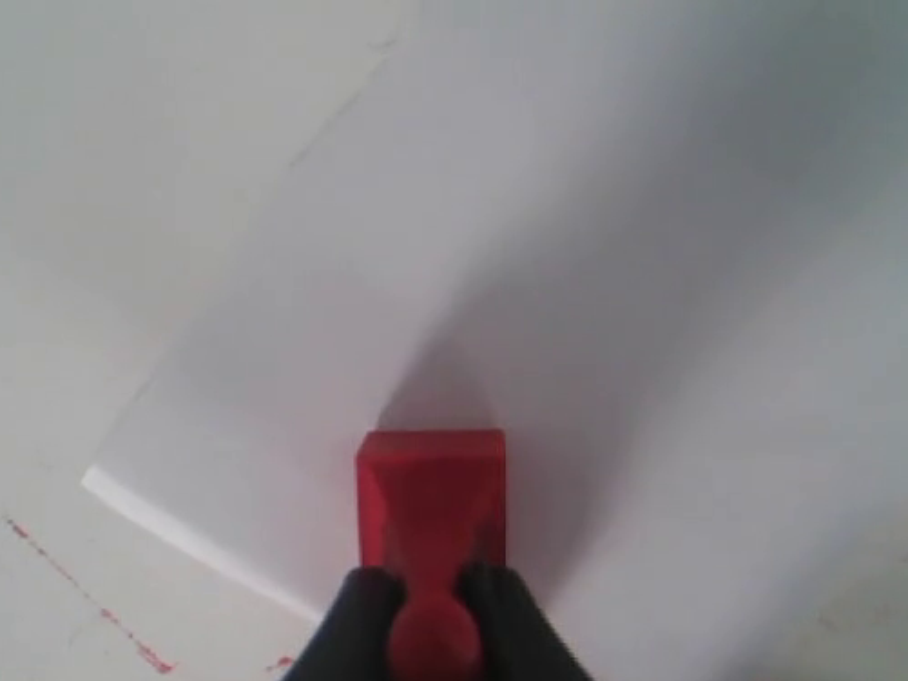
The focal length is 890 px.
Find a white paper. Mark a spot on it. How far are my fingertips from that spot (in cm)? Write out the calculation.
Where the fingertips would meet: pixel (432, 632), depth ~ 12.0 cm
White paper: pixel (568, 272), depth ~ 12.6 cm
Forward = object depth - fingertip depth = 12.6 - 12.0 = 0.6 cm
Right of the fingertips ~ 1.9 cm
Down from the fingertips ~ -4.9 cm
Total distance = sqrt(forward**2 + right**2 + down**2) = sqrt(0.6**2 + 1.9**2 + (-4.9)**2) = 5.3 cm
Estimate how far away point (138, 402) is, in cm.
13.3
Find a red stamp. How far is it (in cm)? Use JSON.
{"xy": [432, 498], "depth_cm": 11.4}
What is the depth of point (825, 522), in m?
0.131
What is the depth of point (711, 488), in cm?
13.1
